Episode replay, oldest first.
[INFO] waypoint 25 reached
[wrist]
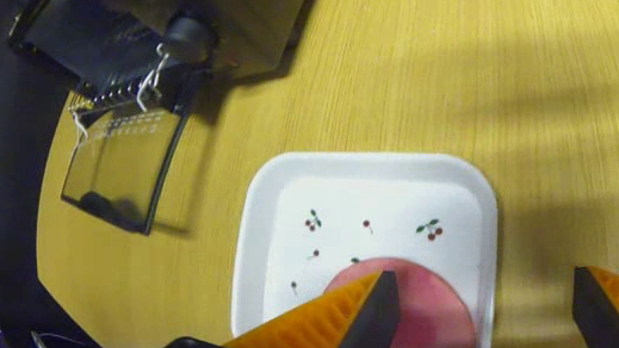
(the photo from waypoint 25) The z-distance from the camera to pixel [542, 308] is 5.8 inches.
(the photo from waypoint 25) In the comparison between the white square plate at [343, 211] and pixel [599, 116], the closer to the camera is pixel [599, 116].
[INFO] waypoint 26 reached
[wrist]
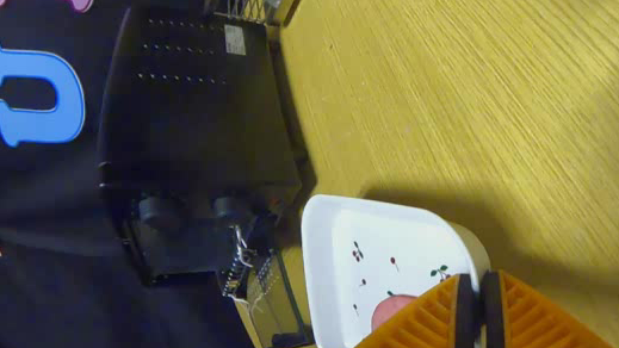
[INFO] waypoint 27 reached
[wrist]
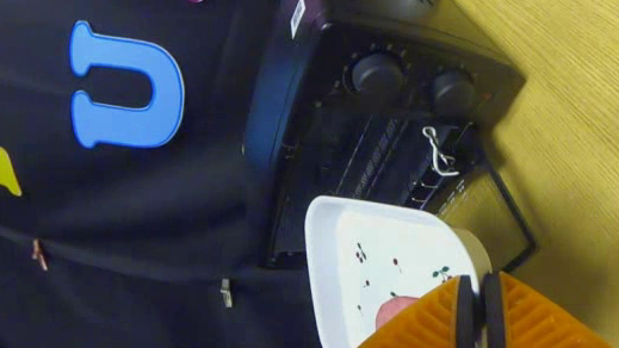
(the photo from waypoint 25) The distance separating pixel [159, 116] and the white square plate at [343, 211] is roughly 10.2 inches.
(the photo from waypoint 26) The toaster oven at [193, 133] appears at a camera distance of 12.7 inches.
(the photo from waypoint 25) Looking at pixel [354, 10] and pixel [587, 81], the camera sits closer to pixel [587, 81].
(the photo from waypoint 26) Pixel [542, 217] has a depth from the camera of 6.1 inches.
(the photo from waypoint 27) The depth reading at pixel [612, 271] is 8.3 inches.
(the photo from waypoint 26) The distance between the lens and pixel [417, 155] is 9.0 inches.
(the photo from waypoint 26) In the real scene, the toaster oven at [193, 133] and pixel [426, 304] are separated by 10.1 inches, point to point.
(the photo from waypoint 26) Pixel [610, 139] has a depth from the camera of 4.7 inches.
